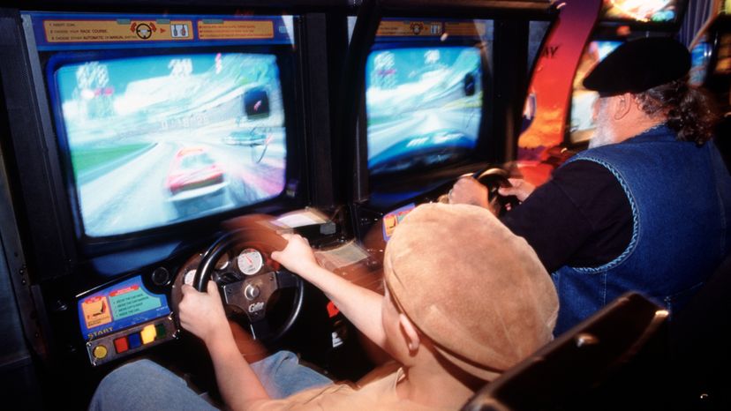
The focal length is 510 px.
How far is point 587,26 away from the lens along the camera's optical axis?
2.98 meters

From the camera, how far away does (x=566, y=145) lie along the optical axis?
3.18m

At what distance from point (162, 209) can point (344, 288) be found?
0.67 metres

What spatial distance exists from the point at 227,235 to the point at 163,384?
18.1 inches

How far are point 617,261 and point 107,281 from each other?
4.84 ft

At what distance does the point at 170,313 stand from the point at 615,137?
157cm

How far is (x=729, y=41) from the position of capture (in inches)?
159

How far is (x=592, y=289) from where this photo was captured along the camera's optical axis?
1.59 meters

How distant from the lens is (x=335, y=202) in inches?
81.4

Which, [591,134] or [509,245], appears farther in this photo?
[591,134]

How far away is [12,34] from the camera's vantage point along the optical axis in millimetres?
1285

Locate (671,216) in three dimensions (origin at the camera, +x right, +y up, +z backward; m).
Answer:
(0.88, -0.03, -1.46)

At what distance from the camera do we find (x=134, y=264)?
1609 mm

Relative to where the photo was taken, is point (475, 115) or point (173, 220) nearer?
point (173, 220)

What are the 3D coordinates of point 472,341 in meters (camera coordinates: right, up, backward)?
(0.17, -0.22, -0.81)

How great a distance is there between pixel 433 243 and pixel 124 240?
1167 mm

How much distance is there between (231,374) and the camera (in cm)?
138

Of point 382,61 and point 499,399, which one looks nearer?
point 499,399

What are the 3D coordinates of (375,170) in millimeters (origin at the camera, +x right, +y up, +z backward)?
(44, 152, -2223)

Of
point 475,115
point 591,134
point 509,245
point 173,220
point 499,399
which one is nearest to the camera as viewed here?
point 499,399

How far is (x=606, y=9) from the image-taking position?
9.91 feet

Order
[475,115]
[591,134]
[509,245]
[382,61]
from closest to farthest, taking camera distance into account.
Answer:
[509,245] → [382,61] → [475,115] → [591,134]

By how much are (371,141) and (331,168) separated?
0.80 ft
